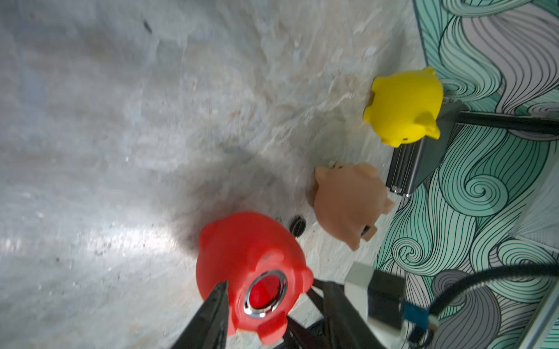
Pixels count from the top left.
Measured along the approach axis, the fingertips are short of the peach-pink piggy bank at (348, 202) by 6.7 inches.
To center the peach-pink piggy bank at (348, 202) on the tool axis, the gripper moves 4.1 inches right and 2.6 inches down.
